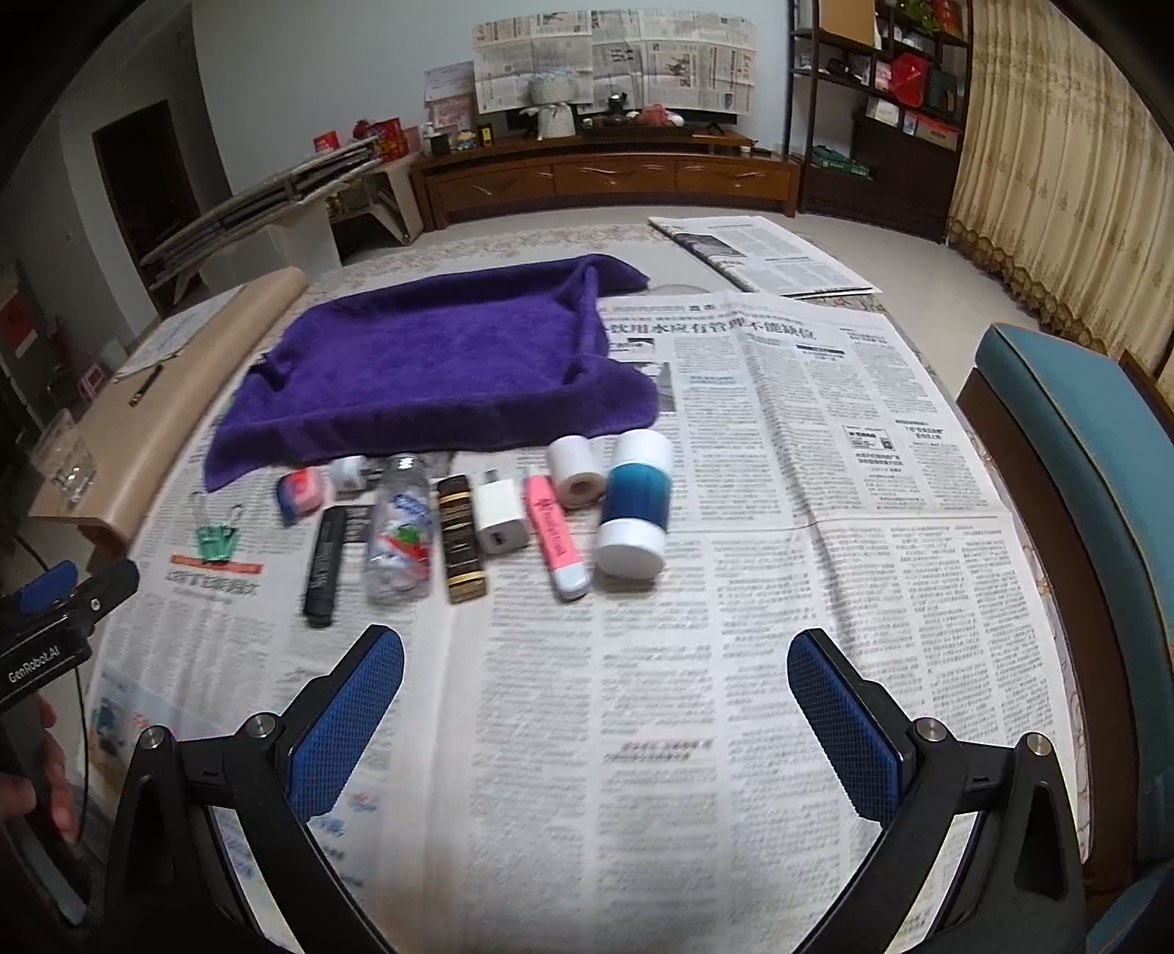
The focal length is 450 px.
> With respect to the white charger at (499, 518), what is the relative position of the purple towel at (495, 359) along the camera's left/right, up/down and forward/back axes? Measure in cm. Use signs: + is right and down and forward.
-3.2, -12.5, 12.2
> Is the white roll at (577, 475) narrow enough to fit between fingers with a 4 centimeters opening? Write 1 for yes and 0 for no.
1
